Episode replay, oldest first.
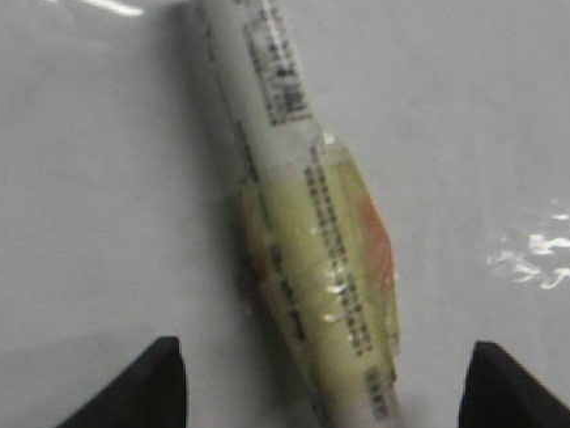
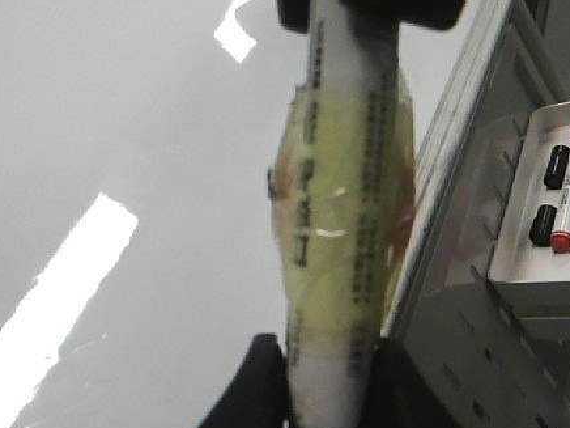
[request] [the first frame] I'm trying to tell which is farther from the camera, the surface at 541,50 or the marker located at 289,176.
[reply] the surface at 541,50
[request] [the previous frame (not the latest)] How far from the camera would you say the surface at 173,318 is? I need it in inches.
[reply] 4.8 inches
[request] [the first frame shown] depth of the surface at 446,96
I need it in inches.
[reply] 5.5 inches
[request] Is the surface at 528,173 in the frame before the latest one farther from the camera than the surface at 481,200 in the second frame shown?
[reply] no
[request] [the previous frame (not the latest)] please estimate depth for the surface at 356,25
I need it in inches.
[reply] 5.3 inches
